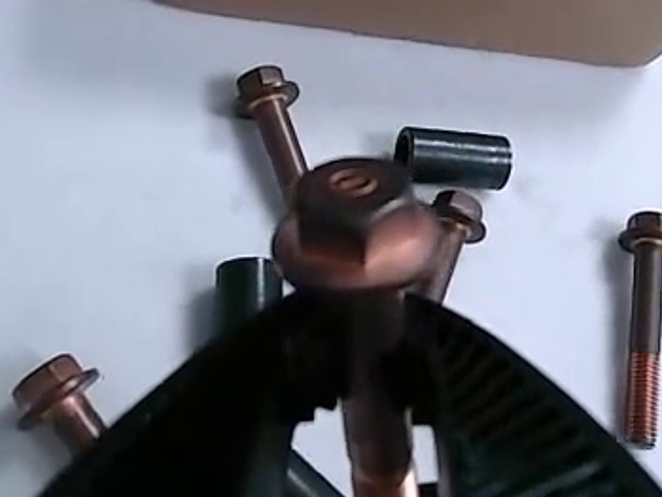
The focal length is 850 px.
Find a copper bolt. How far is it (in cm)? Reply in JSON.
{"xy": [651, 237], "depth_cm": 27.4}
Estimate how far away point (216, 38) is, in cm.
27.2
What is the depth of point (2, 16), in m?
0.252
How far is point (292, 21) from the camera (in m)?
0.281
